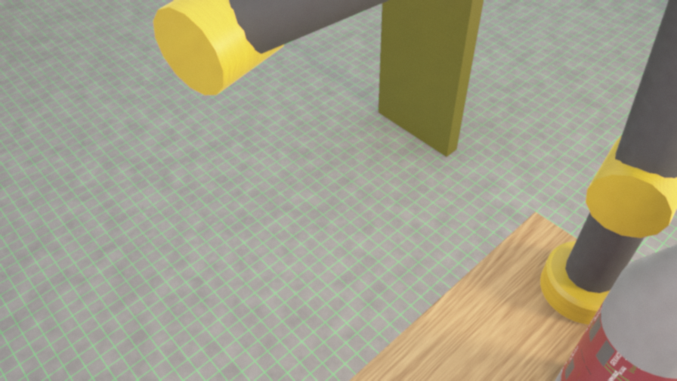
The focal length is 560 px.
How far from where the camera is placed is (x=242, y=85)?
91.02 inches

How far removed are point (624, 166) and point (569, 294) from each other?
0.542 ft

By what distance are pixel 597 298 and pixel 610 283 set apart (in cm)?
1.9

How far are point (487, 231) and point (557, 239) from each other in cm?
114.9

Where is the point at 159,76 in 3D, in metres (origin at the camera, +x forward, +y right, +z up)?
(2.367, -0.752, 0.477)

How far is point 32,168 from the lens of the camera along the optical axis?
6.616 feet

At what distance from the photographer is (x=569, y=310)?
1.866 feet

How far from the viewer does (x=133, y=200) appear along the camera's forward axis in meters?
1.90

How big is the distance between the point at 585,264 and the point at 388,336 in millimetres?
1056

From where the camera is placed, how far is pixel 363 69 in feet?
7.76

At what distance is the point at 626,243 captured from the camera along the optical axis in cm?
50.2

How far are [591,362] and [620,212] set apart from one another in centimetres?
12.4

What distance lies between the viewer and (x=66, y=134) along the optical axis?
213.3cm

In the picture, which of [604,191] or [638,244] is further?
[638,244]

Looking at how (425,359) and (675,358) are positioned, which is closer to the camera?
(675,358)

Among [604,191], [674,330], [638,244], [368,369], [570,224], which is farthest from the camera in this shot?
[570,224]

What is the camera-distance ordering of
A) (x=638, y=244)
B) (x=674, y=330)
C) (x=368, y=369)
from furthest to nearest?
(x=368, y=369) → (x=638, y=244) → (x=674, y=330)

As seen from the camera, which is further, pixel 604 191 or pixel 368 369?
pixel 368 369

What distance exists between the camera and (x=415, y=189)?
1.91m

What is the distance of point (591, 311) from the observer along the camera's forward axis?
55.6cm

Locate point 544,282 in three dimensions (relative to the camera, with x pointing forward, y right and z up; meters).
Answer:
(0.592, 0.216, -0.096)

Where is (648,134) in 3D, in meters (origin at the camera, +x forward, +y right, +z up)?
(0.421, 0.231, 0.041)

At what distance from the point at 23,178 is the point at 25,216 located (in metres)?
0.19
